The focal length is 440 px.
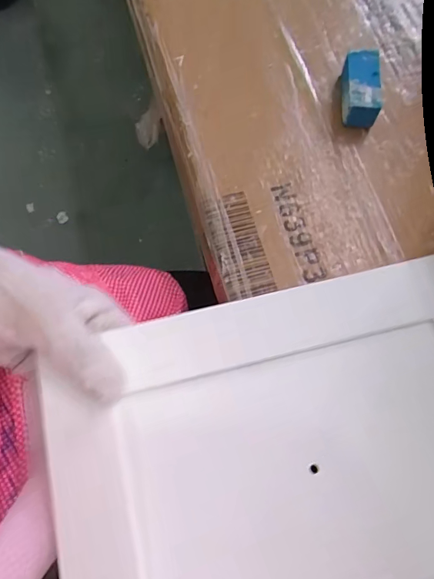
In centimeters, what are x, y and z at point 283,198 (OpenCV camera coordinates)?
(4.9, -6.6, 31.9)

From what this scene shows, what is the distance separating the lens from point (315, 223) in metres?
0.32

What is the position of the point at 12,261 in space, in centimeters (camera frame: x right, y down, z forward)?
(-12.5, -1.7, 26.8)

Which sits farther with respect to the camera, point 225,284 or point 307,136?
point 307,136

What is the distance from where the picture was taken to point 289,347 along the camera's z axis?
10.74 inches

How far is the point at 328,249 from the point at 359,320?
58mm

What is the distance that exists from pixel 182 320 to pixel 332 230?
12.8cm

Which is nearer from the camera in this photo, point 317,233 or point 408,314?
point 408,314

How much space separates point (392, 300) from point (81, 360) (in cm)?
19.5

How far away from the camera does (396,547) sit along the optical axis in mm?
237

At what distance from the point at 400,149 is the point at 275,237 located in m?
0.13

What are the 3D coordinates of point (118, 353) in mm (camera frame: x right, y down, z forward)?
(-60, 39, 266)

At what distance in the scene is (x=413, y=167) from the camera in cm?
33.2

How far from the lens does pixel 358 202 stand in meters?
0.32

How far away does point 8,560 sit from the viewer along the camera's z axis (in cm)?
23.4

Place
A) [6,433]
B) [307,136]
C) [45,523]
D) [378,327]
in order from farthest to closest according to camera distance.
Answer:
1. [307,136]
2. [6,433]
3. [378,327]
4. [45,523]

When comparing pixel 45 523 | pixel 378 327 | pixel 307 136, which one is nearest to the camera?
pixel 45 523

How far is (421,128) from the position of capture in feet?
1.12

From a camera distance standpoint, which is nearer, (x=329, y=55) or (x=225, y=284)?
(x=225, y=284)

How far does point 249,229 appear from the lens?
310 mm

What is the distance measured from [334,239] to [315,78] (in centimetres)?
14.2

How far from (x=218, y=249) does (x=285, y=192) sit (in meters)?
0.07

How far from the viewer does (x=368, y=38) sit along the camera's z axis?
0.37 meters
